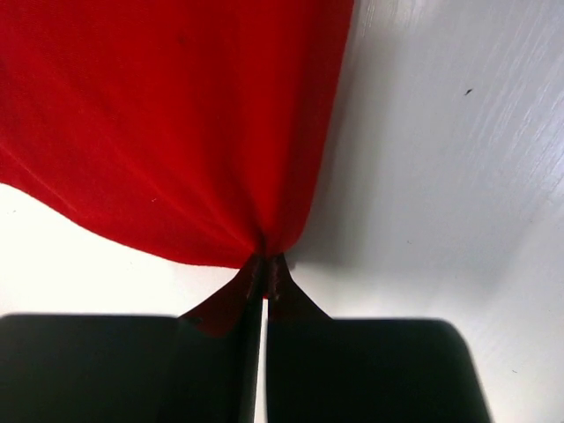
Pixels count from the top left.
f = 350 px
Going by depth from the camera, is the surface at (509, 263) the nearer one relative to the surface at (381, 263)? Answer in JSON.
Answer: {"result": true}
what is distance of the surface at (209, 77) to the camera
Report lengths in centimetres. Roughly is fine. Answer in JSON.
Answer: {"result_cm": 11}
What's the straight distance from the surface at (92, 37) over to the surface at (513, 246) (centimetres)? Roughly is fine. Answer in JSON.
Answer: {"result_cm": 16}
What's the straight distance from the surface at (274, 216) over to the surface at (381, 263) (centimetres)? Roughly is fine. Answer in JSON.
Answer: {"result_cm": 4}
